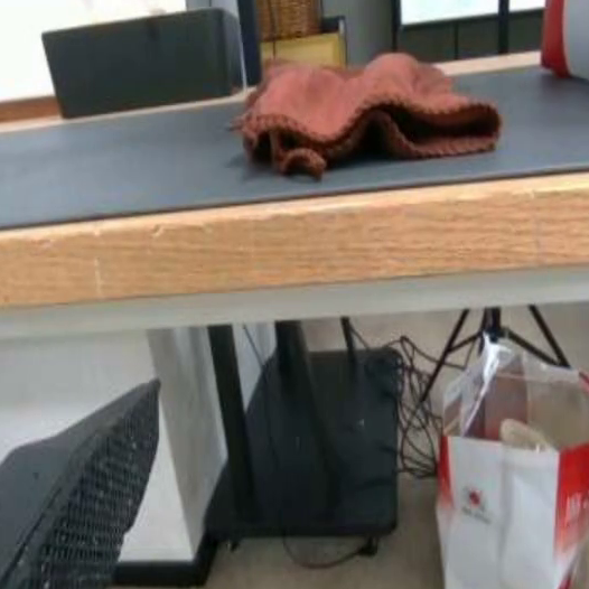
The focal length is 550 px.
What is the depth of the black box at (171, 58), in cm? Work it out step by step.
True size ≈ 23.6 cm
Edge pixels: (51, 76), (241, 48)
Apparent size = sqrt((241 - 51)^2 + (76 - 48)^2) = 192 px
Distance from the camera = focal length * true size / apparent size = 550 * 23.6 / 192 = 67.6 cm
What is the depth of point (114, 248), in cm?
20.6
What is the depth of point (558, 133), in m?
0.237
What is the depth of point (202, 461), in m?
1.201
